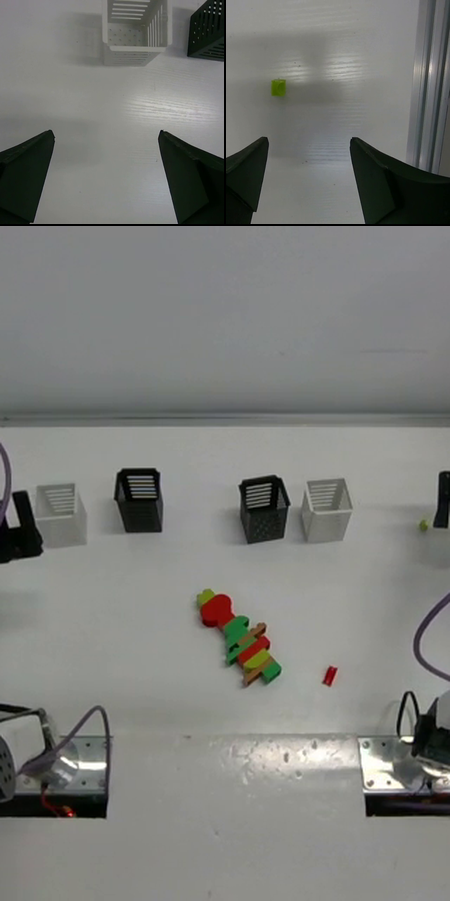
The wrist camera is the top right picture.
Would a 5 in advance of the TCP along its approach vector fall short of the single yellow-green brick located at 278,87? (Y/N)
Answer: N
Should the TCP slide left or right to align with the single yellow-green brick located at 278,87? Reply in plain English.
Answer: Left.
